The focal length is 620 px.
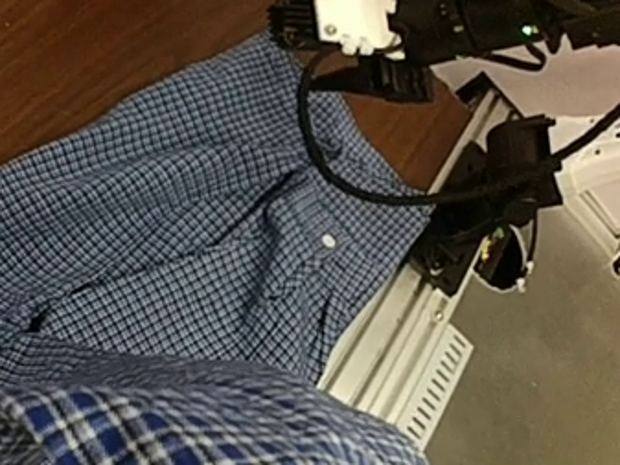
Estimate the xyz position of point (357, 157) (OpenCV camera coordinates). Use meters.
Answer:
(0.047, -0.075, 0.609)

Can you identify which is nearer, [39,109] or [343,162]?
[39,109]

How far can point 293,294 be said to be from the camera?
50.1 cm

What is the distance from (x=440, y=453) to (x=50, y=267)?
0.376 m

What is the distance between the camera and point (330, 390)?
0.512 metres

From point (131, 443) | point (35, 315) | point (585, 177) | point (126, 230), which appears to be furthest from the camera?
point (585, 177)

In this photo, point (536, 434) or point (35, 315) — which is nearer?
point (35, 315)

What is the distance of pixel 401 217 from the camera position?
1.957ft

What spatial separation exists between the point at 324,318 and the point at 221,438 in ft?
1.427

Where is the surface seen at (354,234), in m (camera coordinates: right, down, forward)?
(0.041, 0.002, 0.579)

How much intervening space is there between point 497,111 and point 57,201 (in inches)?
22.05

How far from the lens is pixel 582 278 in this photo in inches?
28.70

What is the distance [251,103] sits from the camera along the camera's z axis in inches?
22.35

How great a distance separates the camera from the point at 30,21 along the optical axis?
49.8cm

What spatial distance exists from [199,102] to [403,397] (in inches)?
12.67

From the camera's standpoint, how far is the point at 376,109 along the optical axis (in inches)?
25.90

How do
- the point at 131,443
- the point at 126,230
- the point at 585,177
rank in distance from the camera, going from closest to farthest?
the point at 131,443, the point at 126,230, the point at 585,177

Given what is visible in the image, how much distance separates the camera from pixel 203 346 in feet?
1.534

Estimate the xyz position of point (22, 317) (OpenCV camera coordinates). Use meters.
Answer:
(-0.202, 0.059, 0.401)

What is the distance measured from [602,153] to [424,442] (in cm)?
30.7

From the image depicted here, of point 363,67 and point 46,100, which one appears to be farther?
point 46,100

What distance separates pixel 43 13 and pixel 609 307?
74.0 cm

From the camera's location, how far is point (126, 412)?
3.62 inches
